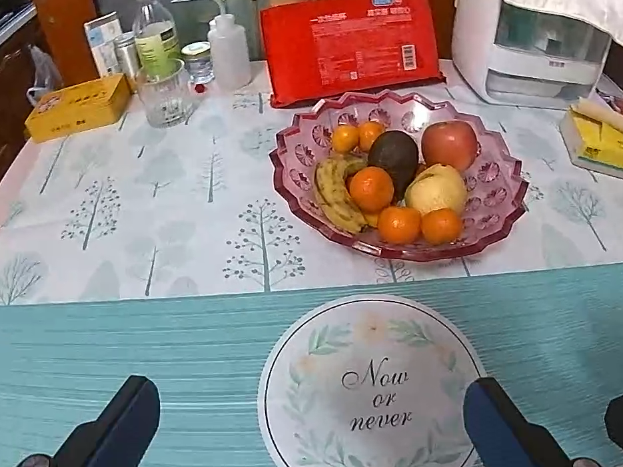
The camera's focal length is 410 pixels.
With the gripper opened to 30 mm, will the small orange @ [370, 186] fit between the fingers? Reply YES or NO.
NO
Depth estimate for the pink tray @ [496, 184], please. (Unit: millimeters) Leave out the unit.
422
